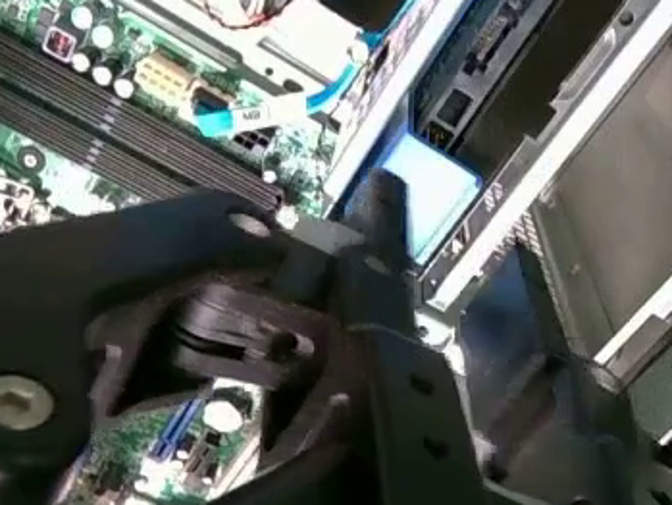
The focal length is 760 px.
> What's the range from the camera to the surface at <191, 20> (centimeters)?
Roughly 31.9cm.
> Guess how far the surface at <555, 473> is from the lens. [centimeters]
Roughly 10.4cm.
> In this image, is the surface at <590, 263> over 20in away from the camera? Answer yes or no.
No.
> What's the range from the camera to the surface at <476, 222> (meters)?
Roughly 0.189m.
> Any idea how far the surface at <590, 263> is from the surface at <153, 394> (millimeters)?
Roughly 204mm.
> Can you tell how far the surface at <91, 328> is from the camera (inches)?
Roughly 3.2in.
